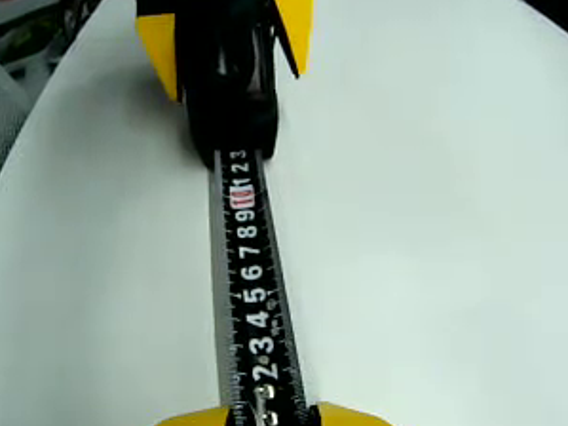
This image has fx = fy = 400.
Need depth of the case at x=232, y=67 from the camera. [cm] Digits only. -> 18.1
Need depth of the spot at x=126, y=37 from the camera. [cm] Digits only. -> 33.2
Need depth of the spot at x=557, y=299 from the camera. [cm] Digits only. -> 15.6
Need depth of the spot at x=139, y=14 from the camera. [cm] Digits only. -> 18.3
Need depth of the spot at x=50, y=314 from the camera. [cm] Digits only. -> 15.3
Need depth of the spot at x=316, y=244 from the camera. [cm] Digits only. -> 17.9
